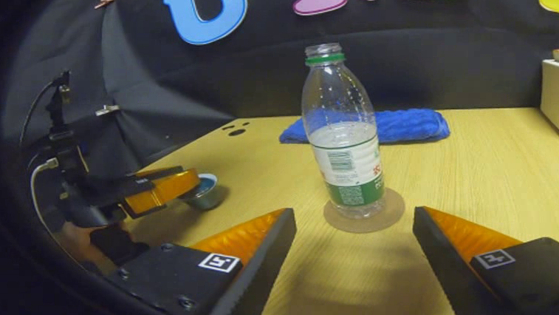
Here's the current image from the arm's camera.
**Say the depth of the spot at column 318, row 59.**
Maybe 176 mm.

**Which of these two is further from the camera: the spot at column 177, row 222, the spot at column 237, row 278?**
I'd go with the spot at column 177, row 222.

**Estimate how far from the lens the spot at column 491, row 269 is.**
It's roughly 52 mm from the lens.

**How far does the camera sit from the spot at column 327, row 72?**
It's roughly 178 mm from the lens.

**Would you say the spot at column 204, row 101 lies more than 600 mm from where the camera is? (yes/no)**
Yes.

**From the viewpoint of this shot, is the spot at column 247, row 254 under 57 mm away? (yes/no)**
No.

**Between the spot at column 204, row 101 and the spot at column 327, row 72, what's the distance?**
I get 704 mm.

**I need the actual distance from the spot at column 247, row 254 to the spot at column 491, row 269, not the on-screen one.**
roughly 100 mm

